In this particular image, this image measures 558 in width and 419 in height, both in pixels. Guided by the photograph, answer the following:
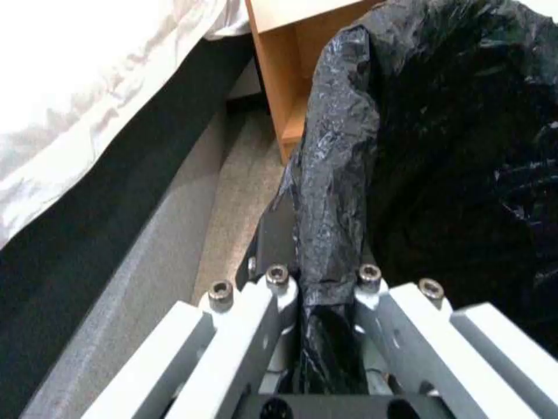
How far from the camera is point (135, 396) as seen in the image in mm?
61

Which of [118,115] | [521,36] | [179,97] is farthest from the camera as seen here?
[179,97]

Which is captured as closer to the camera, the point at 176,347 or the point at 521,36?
the point at 176,347

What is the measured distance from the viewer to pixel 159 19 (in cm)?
39.7

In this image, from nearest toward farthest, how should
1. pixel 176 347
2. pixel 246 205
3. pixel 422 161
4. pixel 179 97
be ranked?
pixel 176 347 → pixel 422 161 → pixel 179 97 → pixel 246 205

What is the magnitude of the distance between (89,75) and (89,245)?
157mm

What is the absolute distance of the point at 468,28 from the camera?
148 millimetres

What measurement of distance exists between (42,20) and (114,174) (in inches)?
6.36

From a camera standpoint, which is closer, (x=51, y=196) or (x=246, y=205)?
(x=51, y=196)

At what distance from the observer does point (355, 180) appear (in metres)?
0.103

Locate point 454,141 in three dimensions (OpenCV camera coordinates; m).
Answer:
(0.111, -0.032, 0.178)

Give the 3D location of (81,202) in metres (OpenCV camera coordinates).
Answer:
(-0.243, -0.006, 0.345)

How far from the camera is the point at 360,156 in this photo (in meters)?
0.105

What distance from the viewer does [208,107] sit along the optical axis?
2.078 feet

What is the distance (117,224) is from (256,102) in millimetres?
793

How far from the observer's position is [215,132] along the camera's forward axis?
89.6cm

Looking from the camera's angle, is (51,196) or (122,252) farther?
(122,252)

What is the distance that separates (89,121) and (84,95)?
22 millimetres

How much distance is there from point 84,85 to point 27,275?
0.161m

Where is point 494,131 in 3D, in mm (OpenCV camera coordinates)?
(132, -36, 171)

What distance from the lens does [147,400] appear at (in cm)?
6.2

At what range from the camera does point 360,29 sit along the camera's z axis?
12.7cm

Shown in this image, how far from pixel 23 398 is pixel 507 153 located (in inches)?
18.10
